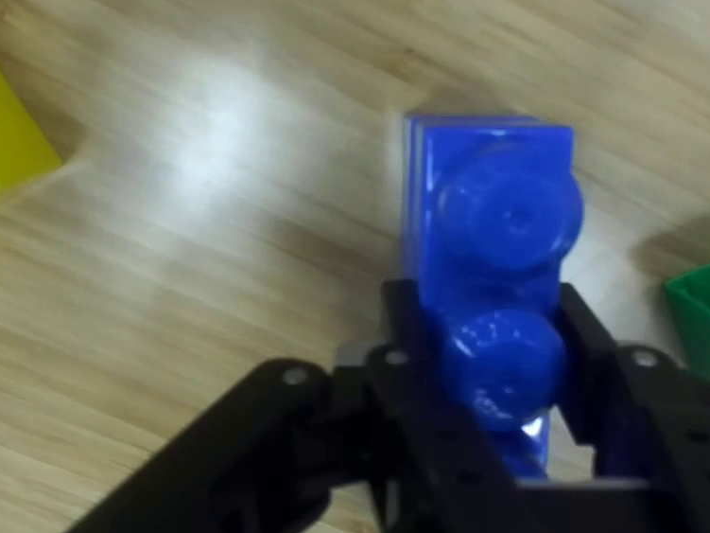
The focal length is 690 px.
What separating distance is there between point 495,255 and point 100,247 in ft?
0.36

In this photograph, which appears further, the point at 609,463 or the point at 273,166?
the point at 273,166

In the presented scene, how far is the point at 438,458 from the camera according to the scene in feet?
0.30

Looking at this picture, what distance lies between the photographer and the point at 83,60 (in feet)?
0.57

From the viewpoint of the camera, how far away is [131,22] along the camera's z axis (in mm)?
172

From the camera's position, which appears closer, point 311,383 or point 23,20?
point 311,383

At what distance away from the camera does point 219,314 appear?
0.20 meters

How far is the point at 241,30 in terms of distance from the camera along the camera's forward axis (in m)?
0.17

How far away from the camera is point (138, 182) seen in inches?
7.22

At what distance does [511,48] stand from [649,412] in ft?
0.35

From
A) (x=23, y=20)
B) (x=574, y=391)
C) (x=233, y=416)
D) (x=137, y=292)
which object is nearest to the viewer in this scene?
(x=233, y=416)

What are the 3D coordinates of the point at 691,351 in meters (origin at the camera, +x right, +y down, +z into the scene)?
(0.094, 0.024, 0.193)

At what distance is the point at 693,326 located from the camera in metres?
0.18

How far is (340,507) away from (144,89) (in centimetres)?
13.4

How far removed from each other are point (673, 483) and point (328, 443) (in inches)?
2.13

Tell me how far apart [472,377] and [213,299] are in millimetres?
86

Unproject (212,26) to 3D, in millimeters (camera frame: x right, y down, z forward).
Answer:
(-36, -60, 172)

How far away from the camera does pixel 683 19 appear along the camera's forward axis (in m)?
0.17

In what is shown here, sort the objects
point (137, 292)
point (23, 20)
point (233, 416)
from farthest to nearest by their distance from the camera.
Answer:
1. point (137, 292)
2. point (23, 20)
3. point (233, 416)

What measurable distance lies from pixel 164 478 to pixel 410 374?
0.05 metres

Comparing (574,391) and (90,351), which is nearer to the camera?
(574,391)

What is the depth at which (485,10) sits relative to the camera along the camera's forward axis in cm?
17.3

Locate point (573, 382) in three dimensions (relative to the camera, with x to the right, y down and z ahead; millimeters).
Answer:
(46, 24, 146)
